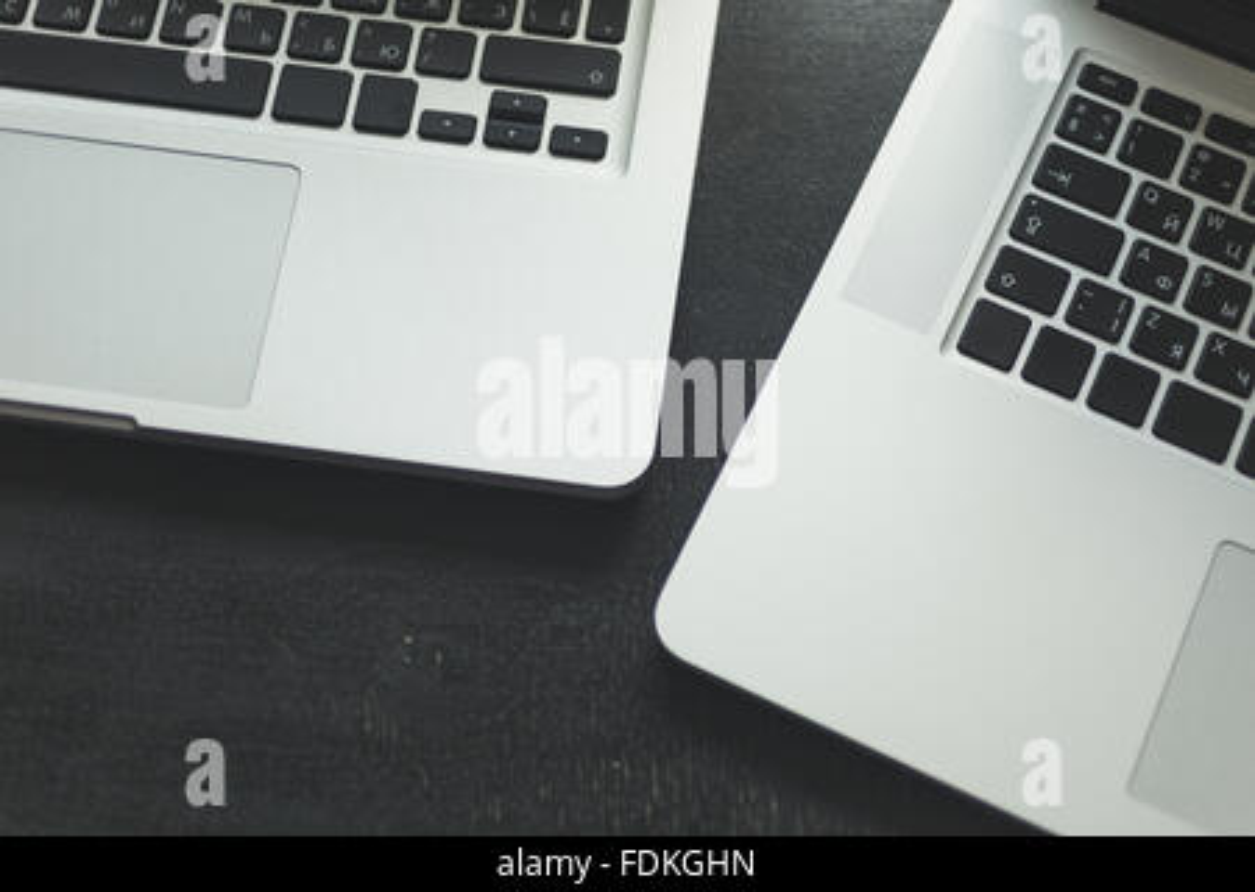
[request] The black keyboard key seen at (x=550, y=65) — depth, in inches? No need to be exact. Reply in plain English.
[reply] Its depth is about 24 inches.
